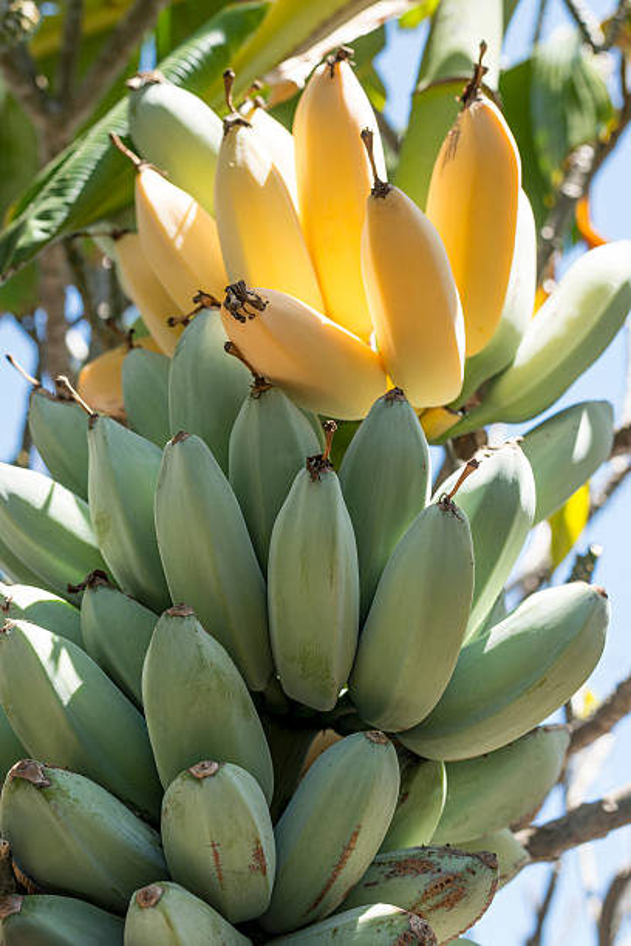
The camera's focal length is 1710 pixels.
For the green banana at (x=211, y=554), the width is 38mm.
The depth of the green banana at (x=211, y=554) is 710mm.
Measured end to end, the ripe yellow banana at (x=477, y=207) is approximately 145mm.
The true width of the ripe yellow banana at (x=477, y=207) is 43mm.
